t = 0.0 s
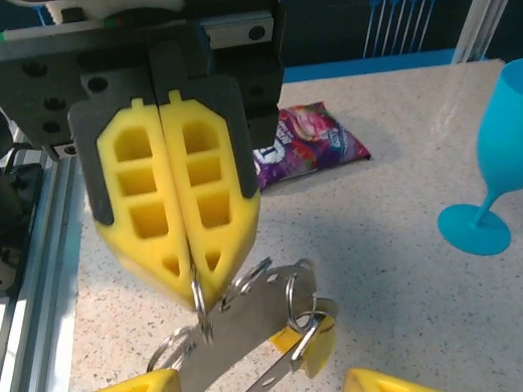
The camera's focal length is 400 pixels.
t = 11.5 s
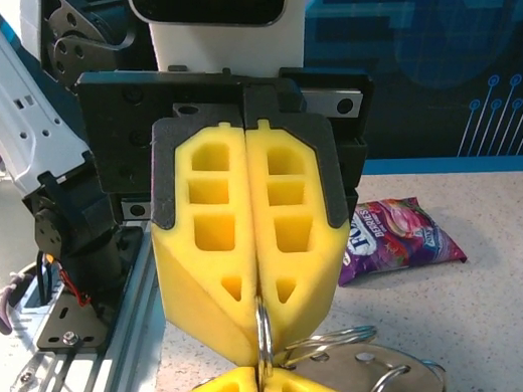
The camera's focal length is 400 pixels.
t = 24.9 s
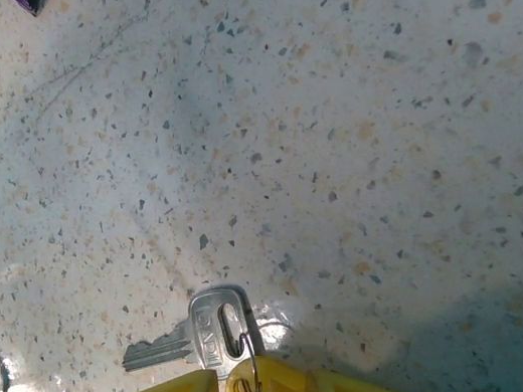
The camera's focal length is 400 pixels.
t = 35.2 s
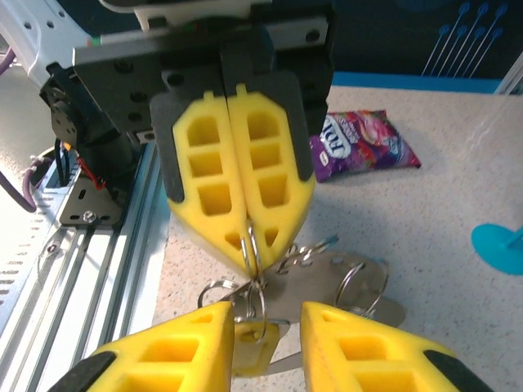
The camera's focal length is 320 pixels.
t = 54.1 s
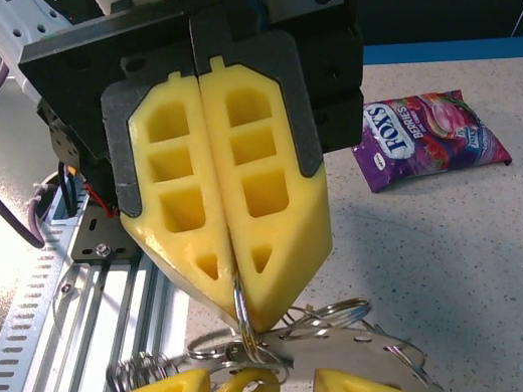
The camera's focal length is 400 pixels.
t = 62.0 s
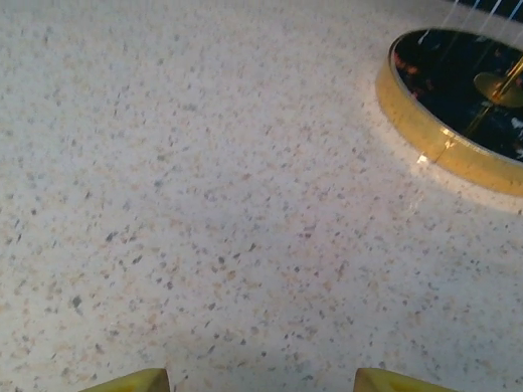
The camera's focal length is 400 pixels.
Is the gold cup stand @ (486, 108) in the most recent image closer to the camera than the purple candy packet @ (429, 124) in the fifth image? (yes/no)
yes
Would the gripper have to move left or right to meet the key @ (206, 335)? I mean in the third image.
left
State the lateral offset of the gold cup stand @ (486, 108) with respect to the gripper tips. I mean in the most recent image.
right 0.140 metres
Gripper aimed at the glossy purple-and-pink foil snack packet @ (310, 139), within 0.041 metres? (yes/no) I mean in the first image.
no
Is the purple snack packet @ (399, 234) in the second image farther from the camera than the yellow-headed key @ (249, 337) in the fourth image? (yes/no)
yes
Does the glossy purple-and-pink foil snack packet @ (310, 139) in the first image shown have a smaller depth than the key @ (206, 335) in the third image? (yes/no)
no
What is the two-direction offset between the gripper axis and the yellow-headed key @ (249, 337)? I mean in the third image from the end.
left 0.006 metres and down 0.021 metres
